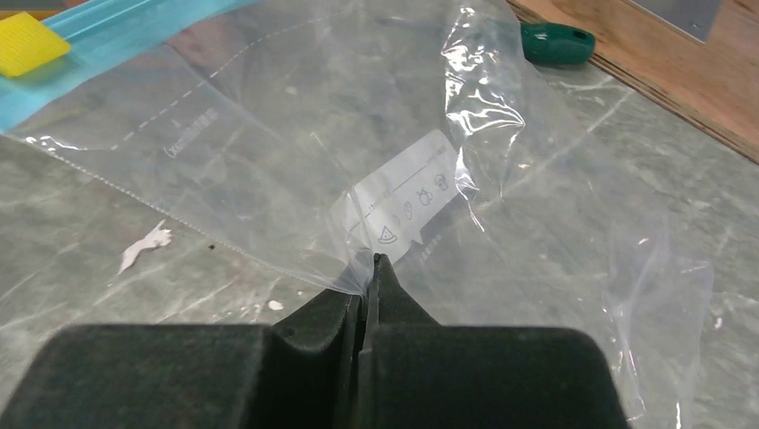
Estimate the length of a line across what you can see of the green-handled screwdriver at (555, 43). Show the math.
Real span ≈ 5.1 cm
Edge pixels: (522, 43), (594, 43)
Span in pixels = 594 - 522 = 72 px
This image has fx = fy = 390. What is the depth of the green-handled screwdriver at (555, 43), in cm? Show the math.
Depth = focal length · real span / span in pixels = 390 · 5.1 / 72 = 27.6 cm
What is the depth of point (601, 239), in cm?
26.4
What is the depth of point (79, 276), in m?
0.215
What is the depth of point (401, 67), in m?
0.280
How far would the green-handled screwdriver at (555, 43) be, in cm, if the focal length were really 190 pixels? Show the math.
Depth = focal length · real span / span in pixels = 190 · 5.1 / 72 = 13.5 cm
